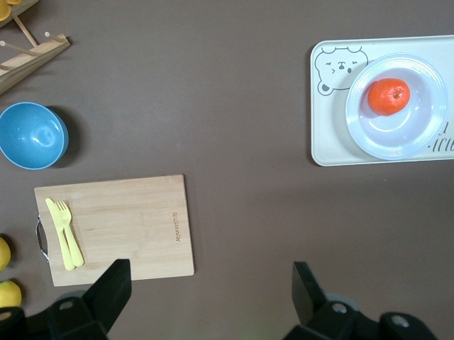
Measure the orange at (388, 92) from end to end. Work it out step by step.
True span ≈ 7.4 cm
Edge pixels: (388, 78), (388, 115)
Apparent span = 115 - 78 = 37 px
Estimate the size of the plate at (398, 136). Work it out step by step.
True span ≈ 22.4 cm
Edge pixels: (358, 145), (434, 69)
Apparent span = √((434 - 358)² + (145 - 69)²) = 107 px
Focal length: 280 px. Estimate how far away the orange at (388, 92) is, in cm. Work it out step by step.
Distance = focal length · true span / apparent span = 280 · 7.4 / 37 = 56.0 cm
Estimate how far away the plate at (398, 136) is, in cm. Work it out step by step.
Distance = focal length · true span / apparent span = 280 · 22.4 / 107 = 58.6 cm
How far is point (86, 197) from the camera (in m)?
0.607
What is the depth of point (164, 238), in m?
0.626
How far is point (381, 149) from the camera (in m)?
0.614
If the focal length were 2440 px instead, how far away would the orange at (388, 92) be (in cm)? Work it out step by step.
Distance = focal length · true span / apparent span = 2440 · 7.4 / 37 = 488.0 cm
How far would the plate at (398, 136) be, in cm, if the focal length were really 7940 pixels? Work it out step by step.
Distance = focal length · true span / apparent span = 7940 · 22.4 / 107 = 1662.2 cm
